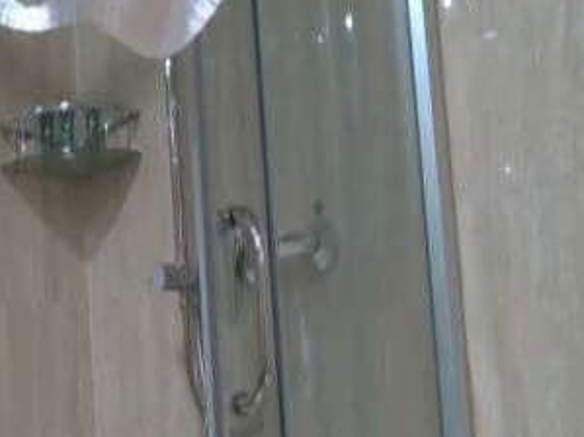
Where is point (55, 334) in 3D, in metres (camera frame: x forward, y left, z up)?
(1.385, 0.539, -0.195)

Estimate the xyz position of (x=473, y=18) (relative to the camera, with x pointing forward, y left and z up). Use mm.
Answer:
(969, -247, 206)

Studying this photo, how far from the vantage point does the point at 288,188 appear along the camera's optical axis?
3.639 ft

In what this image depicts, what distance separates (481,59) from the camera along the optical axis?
958mm

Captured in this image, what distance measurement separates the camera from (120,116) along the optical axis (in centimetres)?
139.4

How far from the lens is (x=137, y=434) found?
133.1cm

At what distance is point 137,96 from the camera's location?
4.622ft

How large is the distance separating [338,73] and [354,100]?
55mm

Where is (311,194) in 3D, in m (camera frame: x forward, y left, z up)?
(1.125, -0.029, 0.030)

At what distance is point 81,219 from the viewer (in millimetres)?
1480

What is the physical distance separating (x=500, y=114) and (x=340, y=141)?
25.5 centimetres

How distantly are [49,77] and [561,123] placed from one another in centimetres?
110.0

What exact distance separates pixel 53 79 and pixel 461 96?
966mm

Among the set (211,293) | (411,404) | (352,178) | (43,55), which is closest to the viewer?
(211,293)

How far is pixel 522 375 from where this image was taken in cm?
90.0

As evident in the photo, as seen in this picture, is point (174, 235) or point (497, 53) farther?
point (174, 235)

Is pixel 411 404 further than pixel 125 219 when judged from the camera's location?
No

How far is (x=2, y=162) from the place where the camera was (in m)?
1.345

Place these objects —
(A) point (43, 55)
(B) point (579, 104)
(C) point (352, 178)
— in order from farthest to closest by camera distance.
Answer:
(A) point (43, 55) → (C) point (352, 178) → (B) point (579, 104)

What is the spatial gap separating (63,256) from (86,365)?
0.201m

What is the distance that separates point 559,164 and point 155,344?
2.624 ft

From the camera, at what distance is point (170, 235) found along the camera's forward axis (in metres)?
1.319

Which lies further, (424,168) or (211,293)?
(424,168)
